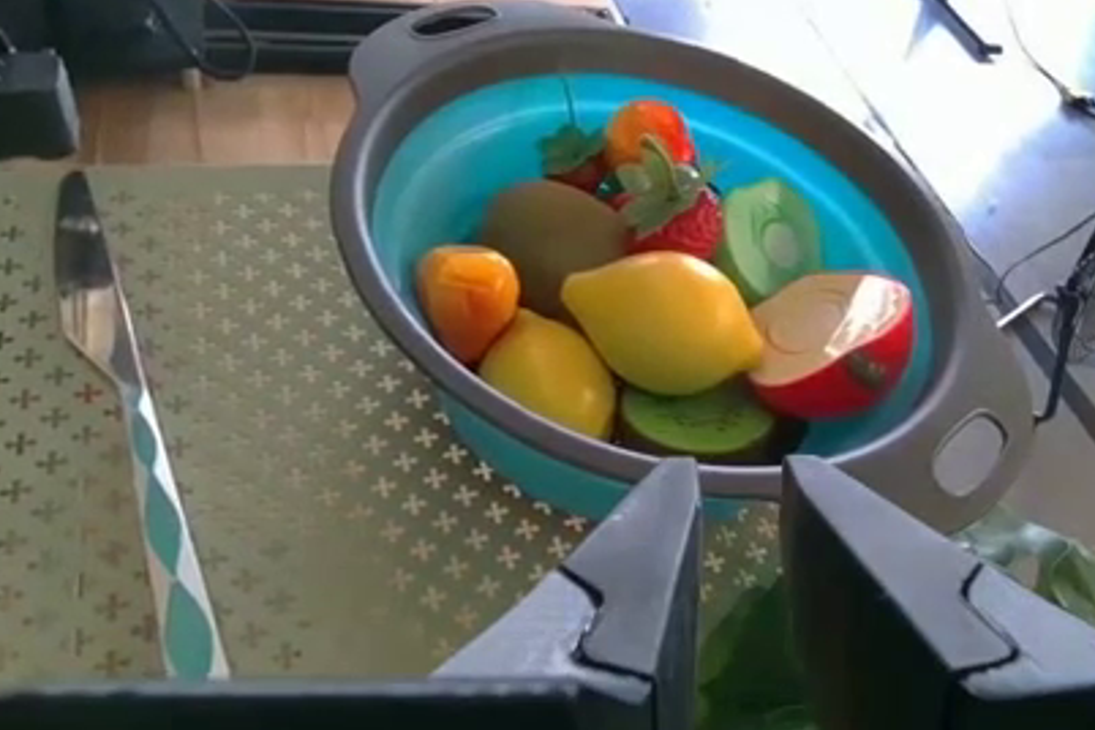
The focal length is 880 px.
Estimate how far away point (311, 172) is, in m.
0.349
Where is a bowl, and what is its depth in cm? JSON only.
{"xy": [472, 74], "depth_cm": 29.7}
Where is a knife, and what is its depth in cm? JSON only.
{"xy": [91, 295], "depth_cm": 28.3}
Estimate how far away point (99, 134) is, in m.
0.543
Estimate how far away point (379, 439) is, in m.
0.280
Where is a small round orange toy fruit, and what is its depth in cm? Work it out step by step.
Pixel: (467, 279)
Edges: (422, 258), (506, 328)
Span in the image = sqrt((506 - 422)^2 + (328 - 258)^2) = 109 px
Real span ≈ 3.2 cm
Depth = focal length * real span / span in the image = 880 * 3.2 / 109 = 25.8 cm
